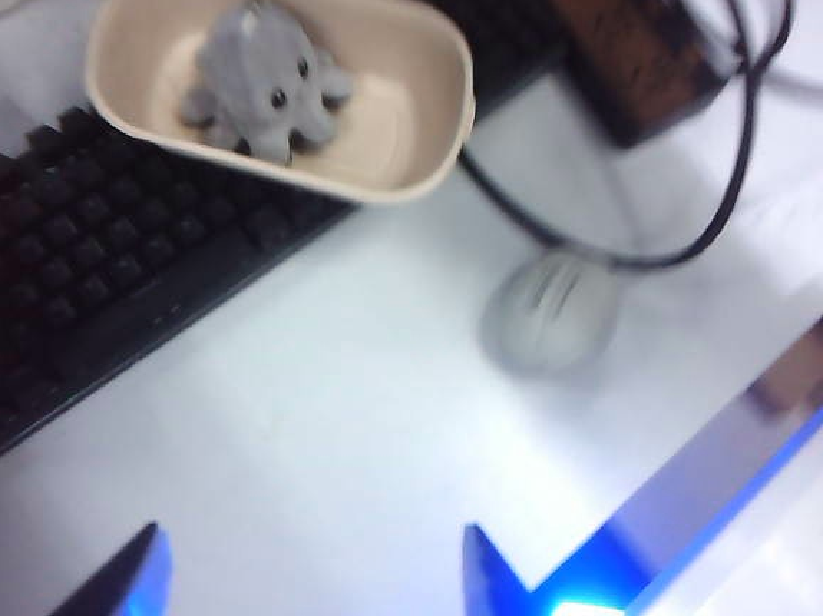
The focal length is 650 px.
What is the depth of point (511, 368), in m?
0.378
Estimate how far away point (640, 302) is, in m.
0.397
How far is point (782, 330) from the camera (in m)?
0.399
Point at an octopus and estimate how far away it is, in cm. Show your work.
Location: (264, 92)
Edges: (196, 54), (329, 109)
Apparent size = √((329 - 196)² + (109 - 54)²) = 144 px
True size ≈ 7.2 cm
Distance from the camera = focal length × true size / apparent size = 650 × 7.2 / 144 = 32.5 cm
